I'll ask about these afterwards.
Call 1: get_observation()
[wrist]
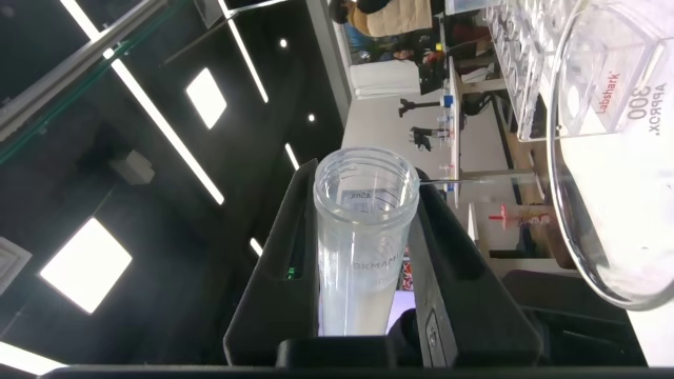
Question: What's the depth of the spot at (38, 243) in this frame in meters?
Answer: Roughly 2.87m from the viewpoint.

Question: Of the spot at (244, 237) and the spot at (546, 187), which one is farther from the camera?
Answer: The farther one is the spot at (244, 237).

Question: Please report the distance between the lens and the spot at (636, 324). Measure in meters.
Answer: Somewhere near 0.26m.

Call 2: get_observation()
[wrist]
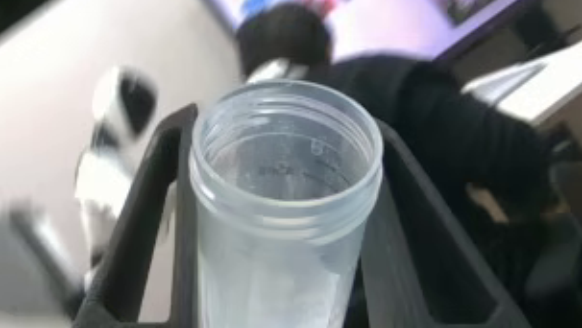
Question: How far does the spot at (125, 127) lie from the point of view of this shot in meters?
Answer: About 1.77m.

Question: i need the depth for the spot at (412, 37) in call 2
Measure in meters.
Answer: It's 2.79m away.

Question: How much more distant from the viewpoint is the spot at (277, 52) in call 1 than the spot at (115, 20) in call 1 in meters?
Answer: Around 2.31m, I think.

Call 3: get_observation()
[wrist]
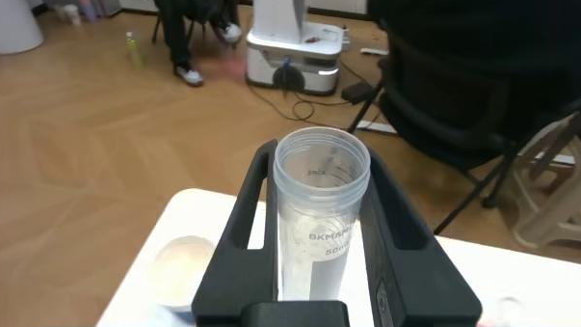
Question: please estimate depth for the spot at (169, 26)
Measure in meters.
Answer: Looks like 1.76m.

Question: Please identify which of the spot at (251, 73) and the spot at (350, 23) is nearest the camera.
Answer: The closer one is the spot at (251, 73).

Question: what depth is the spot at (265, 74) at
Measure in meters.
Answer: Approximately 1.92m.

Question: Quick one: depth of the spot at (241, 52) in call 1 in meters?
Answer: The depth is 4.91m.

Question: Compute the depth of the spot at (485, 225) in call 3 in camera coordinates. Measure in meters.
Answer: 1.36m from the camera.

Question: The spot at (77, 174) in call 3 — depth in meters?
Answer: Its depth is about 1.40m.

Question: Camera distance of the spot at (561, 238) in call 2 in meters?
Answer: It's roughly 0.88m from the lens.

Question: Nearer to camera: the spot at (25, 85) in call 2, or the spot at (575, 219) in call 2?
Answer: The spot at (575, 219) in call 2 is closer.

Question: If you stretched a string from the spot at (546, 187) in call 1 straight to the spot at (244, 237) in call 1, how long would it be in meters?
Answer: I'd say 3.80m.

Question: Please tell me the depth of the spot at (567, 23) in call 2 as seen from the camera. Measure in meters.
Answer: Maybe 3.15m.

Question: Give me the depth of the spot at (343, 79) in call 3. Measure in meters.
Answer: It's about 2.15m away.

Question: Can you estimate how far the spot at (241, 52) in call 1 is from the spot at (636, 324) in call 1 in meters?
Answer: I'd say 5.31m.

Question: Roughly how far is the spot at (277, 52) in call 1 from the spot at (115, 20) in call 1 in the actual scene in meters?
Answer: Approximately 2.67m.

